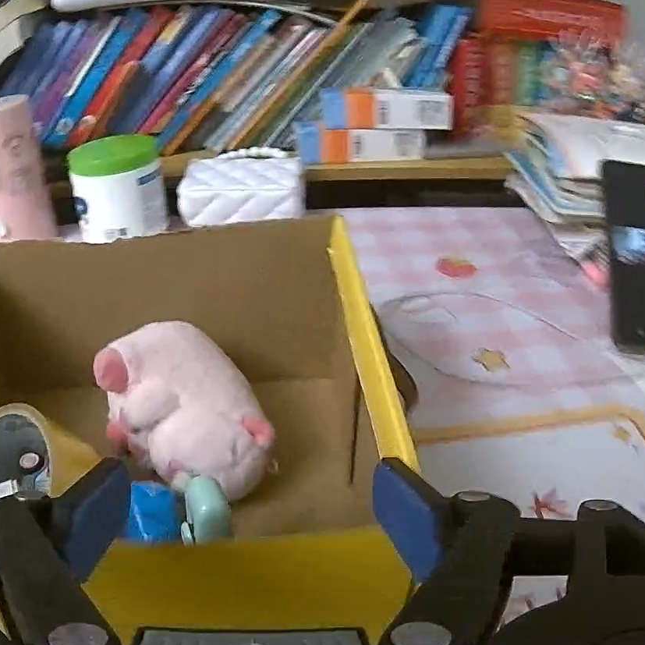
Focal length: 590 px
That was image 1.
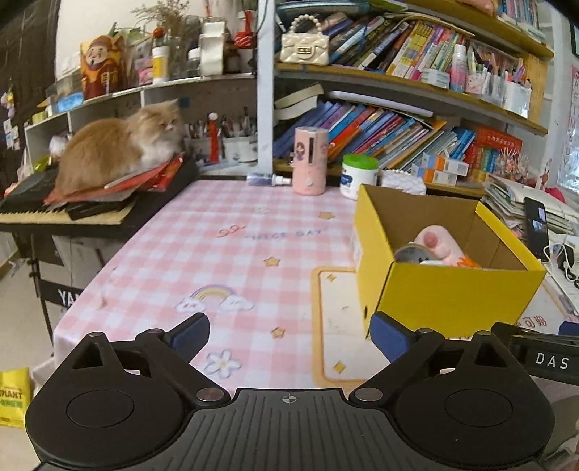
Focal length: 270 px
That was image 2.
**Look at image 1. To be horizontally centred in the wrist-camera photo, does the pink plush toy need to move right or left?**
right

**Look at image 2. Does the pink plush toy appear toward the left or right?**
right

